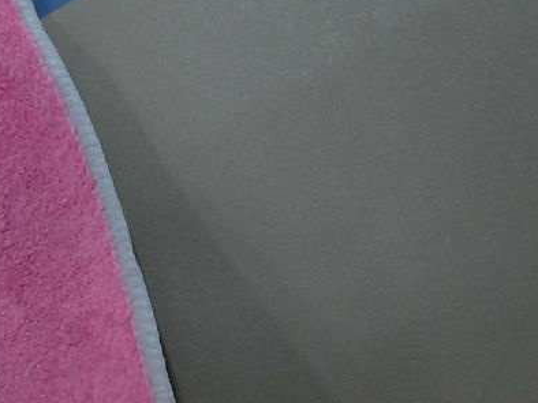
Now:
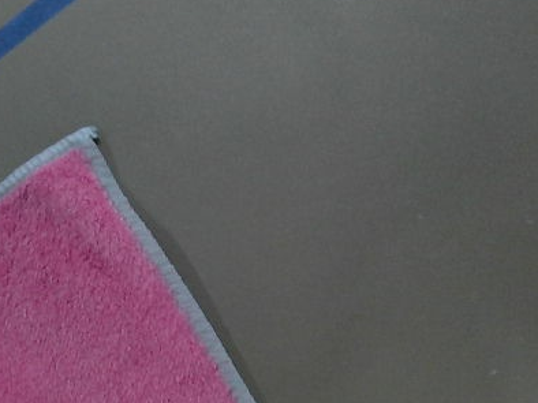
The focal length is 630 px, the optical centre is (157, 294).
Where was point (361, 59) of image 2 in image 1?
[391, 66]
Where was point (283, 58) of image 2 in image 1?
[306, 60]
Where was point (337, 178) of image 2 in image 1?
[358, 190]
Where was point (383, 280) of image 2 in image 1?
[404, 308]
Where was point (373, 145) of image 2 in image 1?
[400, 157]
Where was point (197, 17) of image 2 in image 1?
[217, 13]
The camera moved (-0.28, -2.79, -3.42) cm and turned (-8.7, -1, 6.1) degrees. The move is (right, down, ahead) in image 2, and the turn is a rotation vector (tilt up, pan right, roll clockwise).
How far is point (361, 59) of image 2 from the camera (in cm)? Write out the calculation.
Same point in image 1: (391, 66)
Lens distortion: small
Without the rotation = (391, 66) rotated by (8.7, 1, -6.1) degrees = (389, -78)
Parallax in y = -78 - 59 = -137 px
Pixels from centre = -78 - 294 = -372 px
Depth = (focal length * move down - pixels from centre * move ahead) / parallax = (630 * (-2.79) - (-372) * (-3.42)) / (-137) = (-1757.7 - 1272.24) / (-137) = -3029.94 / (-137) = 22.1 cm
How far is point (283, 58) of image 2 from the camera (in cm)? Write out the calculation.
Same point in image 1: (306, 60)
Lens distortion: small
Without the rotation = (306, 60) rotated by (8.7, 1, -6.1) degrees = (296, -74)
Parallax in y = -74 - 58 = -132 px
Pixels from centre = -74 - 294 = -368 px
Depth = (focal length * move down - pixels from centre * move ahead) / parallax = (630 * (-2.79) - (-368) * (-3.42)) / (-132) = (-1757.7 - 1258.56) / (-132) = -3016.26 / (-132) = 22.9 cm
